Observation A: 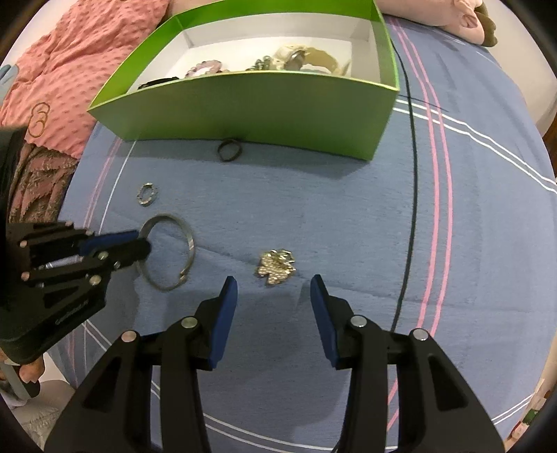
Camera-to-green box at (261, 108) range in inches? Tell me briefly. That's 4.8 inches.
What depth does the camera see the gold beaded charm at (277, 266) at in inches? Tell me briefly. I'd say 5.4 inches.
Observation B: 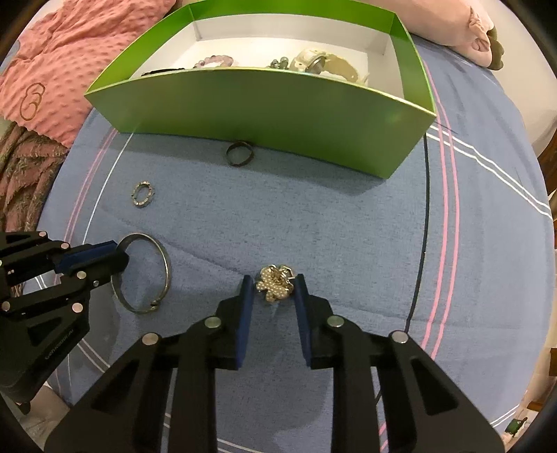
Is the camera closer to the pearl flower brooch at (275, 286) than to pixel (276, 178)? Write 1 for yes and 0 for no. 1
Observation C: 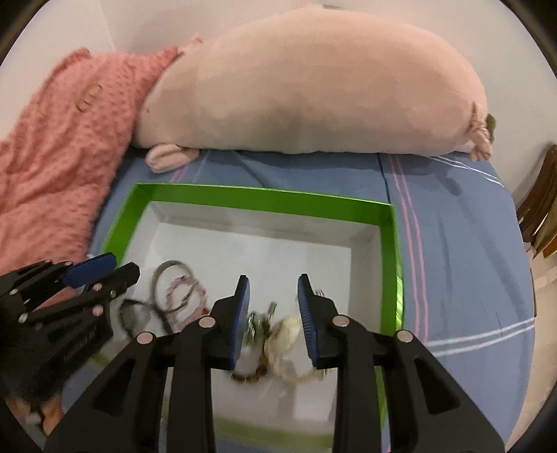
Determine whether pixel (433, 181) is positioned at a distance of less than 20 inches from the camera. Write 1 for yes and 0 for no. 1
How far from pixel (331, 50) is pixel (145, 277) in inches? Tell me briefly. approx 14.2 inches
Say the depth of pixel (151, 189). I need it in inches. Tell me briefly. About 8.5 inches.
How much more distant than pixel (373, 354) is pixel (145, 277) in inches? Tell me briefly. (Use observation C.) Pixel (145, 277) sits 6.6 inches further back.
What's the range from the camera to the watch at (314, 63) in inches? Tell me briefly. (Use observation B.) Depth: 5.4 inches.
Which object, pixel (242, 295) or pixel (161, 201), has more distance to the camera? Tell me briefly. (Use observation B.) Pixel (161, 201).
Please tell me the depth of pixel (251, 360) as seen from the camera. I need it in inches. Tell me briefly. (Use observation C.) Somewhere near 7.0 inches.
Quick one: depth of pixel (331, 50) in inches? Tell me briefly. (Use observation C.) It's about 7.3 inches away.
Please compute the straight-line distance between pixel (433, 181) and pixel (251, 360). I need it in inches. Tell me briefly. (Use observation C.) 14.0 inches or so.
